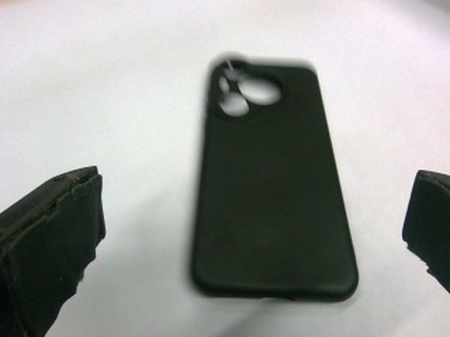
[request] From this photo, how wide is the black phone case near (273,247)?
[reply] Maybe 7.4 centimeters.
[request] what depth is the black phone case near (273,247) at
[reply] 14.4 centimeters from the camera.
